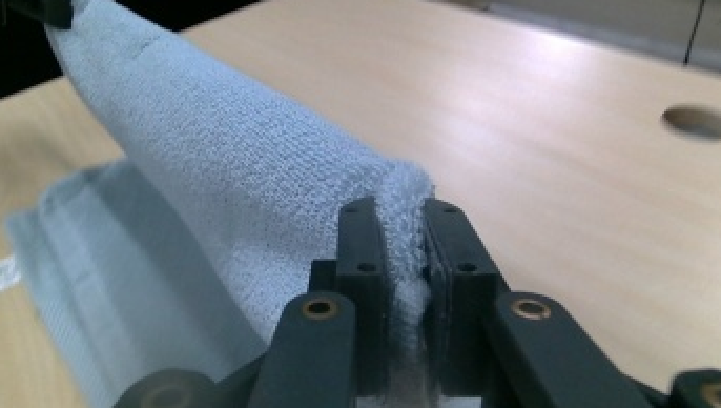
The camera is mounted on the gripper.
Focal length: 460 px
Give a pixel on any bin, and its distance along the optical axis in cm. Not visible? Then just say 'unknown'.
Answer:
unknown
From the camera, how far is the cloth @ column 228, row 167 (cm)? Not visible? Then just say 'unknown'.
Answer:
16.4 centimeters
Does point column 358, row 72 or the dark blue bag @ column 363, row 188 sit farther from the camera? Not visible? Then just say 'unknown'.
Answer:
unknown
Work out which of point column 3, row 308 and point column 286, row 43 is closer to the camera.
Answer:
point column 3, row 308
